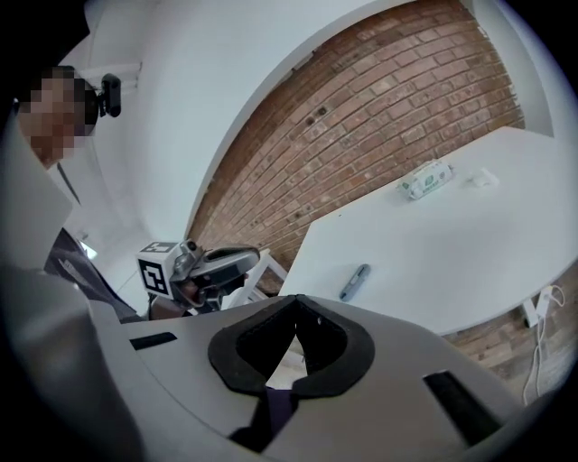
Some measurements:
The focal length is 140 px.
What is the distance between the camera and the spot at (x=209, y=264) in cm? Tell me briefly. Around 18.0 centimeters.
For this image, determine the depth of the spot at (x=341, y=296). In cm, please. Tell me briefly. 28.3 centimeters from the camera.
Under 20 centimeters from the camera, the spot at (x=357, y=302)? no
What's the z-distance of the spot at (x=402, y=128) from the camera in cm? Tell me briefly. Depth: 38.8 centimeters.
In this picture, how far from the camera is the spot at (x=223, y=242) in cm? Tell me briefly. Close to 138.5 centimeters.
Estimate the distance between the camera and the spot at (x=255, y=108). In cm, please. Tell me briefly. That's 49.2 centimeters.
